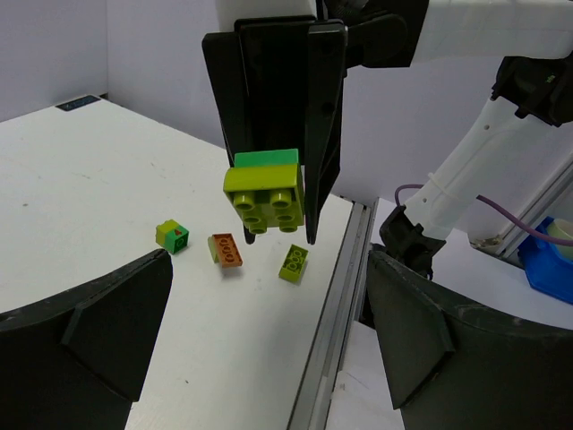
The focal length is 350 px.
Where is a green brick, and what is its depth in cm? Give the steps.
Location: (257, 159)
Edge pixels: (234, 160), (298, 156)
Apparent span = sqrt((298 - 234)^2 + (160 - 156)^2) = 64 px
Real span ≈ 3.1 cm
Depth = focal length * real span / apparent span = 350 * 3.1 / 64 = 17.0 cm
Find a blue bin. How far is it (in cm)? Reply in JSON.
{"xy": [550, 270], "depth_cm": 69.7}
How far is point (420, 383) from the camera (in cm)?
9.0
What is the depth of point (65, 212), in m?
0.55
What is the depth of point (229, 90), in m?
0.21
